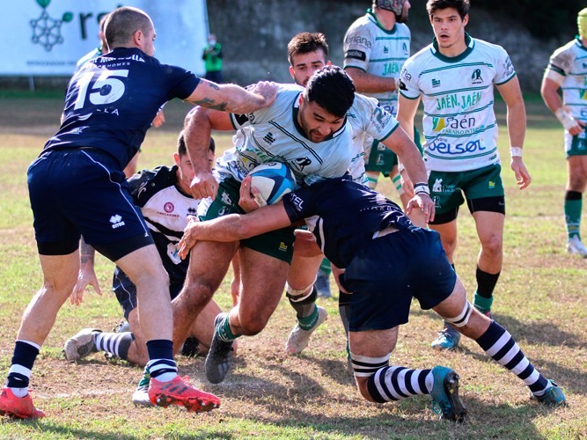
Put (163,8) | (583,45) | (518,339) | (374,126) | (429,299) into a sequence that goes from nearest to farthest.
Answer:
1. (429,299)
2. (374,126)
3. (518,339)
4. (583,45)
5. (163,8)

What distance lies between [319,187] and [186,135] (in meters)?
1.17

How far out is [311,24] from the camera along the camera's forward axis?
6981cm

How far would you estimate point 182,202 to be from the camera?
1177 centimetres

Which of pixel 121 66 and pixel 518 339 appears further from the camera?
pixel 518 339

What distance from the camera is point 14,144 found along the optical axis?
35307 millimetres

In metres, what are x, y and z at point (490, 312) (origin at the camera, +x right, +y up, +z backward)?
(1.55, -0.73, -13.36)

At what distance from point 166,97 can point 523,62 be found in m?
66.5

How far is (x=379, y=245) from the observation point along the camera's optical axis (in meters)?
8.77

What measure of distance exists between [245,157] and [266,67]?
5726cm

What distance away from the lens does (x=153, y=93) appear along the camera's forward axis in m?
8.96

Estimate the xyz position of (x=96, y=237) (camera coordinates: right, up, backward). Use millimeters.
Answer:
(-992, -86, -8567)

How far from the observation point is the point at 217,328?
10315 mm

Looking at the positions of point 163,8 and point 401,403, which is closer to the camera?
point 401,403

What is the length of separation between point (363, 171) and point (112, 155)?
10.5ft

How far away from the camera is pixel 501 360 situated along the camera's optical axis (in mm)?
9151

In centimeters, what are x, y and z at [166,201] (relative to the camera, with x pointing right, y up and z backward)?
(-87, 13, -1173)

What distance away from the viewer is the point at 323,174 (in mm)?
9999

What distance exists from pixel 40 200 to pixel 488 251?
4.31 meters

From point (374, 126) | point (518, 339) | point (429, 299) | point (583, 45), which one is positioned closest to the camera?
point (429, 299)

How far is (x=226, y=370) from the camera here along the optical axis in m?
10.3

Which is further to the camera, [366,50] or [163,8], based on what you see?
[163,8]

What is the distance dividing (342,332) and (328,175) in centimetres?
318
